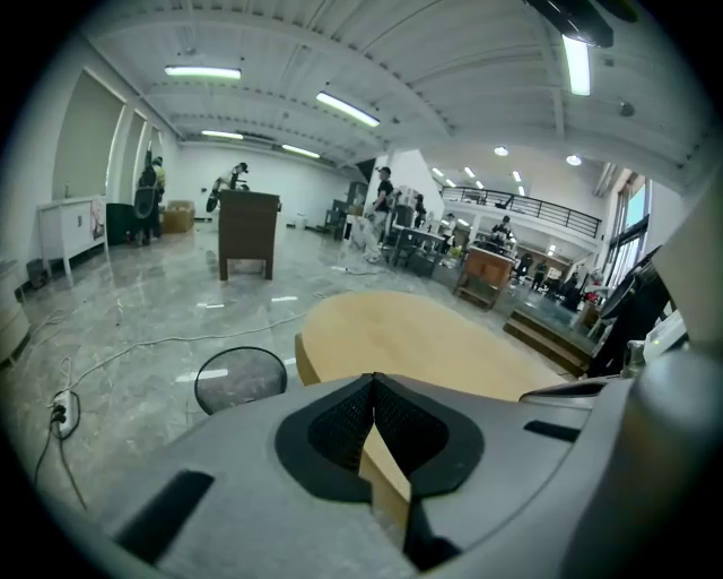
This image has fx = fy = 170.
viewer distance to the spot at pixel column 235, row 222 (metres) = 1.07
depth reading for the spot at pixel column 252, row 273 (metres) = 1.47
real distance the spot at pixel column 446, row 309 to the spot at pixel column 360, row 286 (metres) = 1.31
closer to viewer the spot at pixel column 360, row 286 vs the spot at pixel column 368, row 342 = spot at pixel column 368, row 342
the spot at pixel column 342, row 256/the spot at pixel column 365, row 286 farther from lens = spot at pixel column 342, row 256
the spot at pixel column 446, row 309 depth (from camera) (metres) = 0.55
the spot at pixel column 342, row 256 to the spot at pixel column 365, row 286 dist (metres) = 1.34
